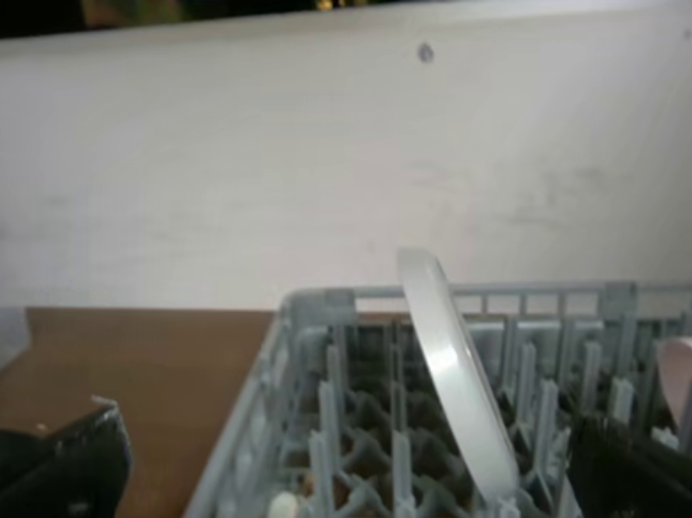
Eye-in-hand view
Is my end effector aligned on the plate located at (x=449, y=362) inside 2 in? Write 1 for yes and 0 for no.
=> 0
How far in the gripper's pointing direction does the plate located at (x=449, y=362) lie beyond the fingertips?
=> 0.133 m or so.
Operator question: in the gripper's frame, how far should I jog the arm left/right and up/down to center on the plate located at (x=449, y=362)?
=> Move the gripper 0.052 m right and 0.081 m down.
